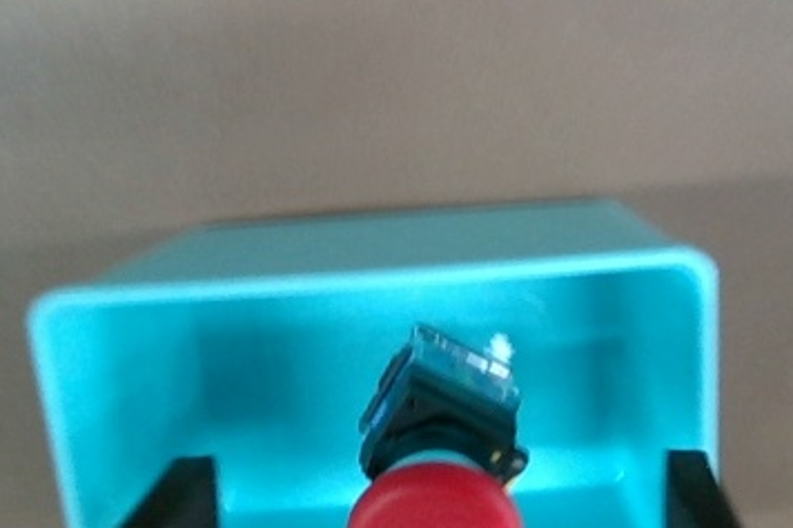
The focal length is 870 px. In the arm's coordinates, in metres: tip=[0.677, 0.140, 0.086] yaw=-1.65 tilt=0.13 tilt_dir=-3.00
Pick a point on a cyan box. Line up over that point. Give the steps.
Cyan box: at (237, 346)
Spot straight below the gripper: (454, 304)
Gap right in the image ≈ -0.064 m
Gap up in the image ≈ -0.011 m
Image right, in the arm's axes = (cos(yaw), sin(yaw)) = (cos(-1.65), sin(-1.65)) = (-0.079, -0.997)
Image up, in the arm's axes = (-sin(yaw), cos(yaw)) = (0.997, -0.079)
Move = gap right × image right + gap up × image up = -0.064 × (-0.079, -0.997) + (-0.011) × (0.997, -0.079) = (-0.006, 0.065) m
Target = tip + move = (0.677, 0.140) + (-0.006, 0.065) = (0.671, 0.205) m
Distance to move = √((-0.006)² + 0.065²) = 0.065 m
Already lined up (within 0.02 m)? 0.065 ≥ 0.02, so no
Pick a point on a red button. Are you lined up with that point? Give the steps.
Red button: at (435, 526)
Spot straight below the gripper: (454, 304)
Gap right in the image ≈ -0.003 m
Gap up in the image ≈ -0.019 m
Image right, in the arm's axes = (cos(yaw), sin(yaw)) = (cos(-1.65), sin(-1.65)) = (-0.079, -0.997)
Image up, in the arm's axes = (-sin(yaw), cos(yaw)) = (0.997, -0.079)
Move = gap right × image right + gap up × image up = -0.003 × (-0.079, -0.997) + (-0.019) × (0.997, -0.079) = (-0.019, 0.004) m
Target = tip + move = (0.677, 0.140) + (-0.019, 0.004) = (0.658, 0.144) m
Distance to move = √((-0.019)² + 0.004²) = 0.019 m
Lined up (within 0.02 m)? 0.019 < 0.02, so yes
